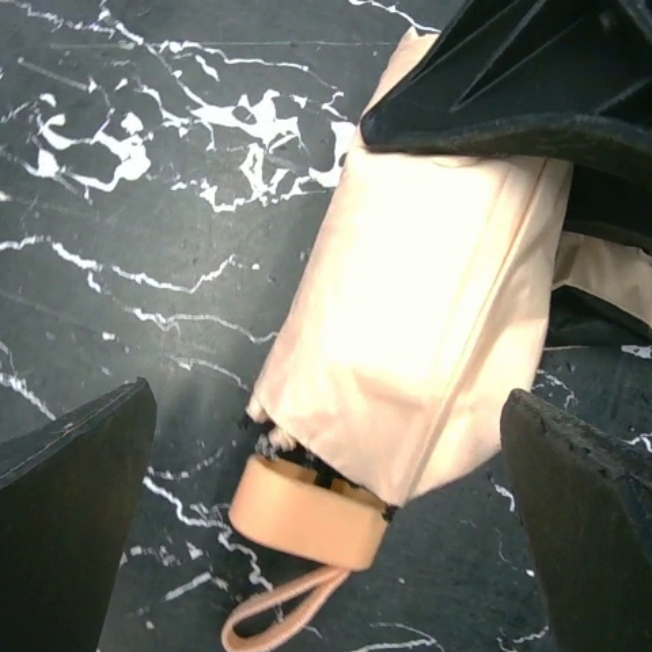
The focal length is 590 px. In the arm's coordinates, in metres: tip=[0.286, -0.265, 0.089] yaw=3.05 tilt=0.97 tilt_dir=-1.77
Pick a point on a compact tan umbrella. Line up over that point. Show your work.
Compact tan umbrella: at (408, 345)
Where the gripper would land: (311, 398)
Offset right in the image ≈ 0.026 m
Offset up in the image ≈ 0.015 m
Image right, in the arm's axes = (cos(yaw), sin(yaw)) = (cos(3.05), sin(3.05)) = (-0.996, 0.091)
Image up, in the arm's axes = (-sin(yaw), cos(yaw)) = (-0.091, -0.996)
Move = offset right × image right + offset up × image up = 0.026 × (-0.996, 0.091) + 0.015 × (-0.091, -0.996) = (-0.027, -0.013) m
Target = tip + move = (0.286, -0.265) + (-0.027, -0.013) = (0.259, -0.278) m
Length of the move = √((-0.027)² + (-0.013)²) = 0.030 m
Lined up before moving (within 0.02 m)? 0.030 ≥ 0.02, so no
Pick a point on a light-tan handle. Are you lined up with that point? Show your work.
Light-tan handle: at (319, 580)
Where the gripper would land: (311, 398)
Offset right in the image ≈ 0.007 m
Offset up in the image ≈ -0.064 m
Image right, in the arm's axes = (cos(yaw), sin(yaw)) = (cos(3.05), sin(3.05)) = (-0.996, 0.091)
Image up, in the arm's axes = (-sin(yaw), cos(yaw)) = (-0.091, -0.996)
Move = offset right × image right + offset up × image up = 0.007 × (-0.996, 0.091) + (-0.064) × (-0.091, -0.996) = (-0.001, 0.064) m
Target = tip + move = (0.286, -0.265) + (-0.001, 0.064) = (0.285, -0.201) m
Length of the move = √((-0.001)² + 0.064²) = 0.064 m
Lined up (within 0.02 m)? 0.064 ≥ 0.02, so no
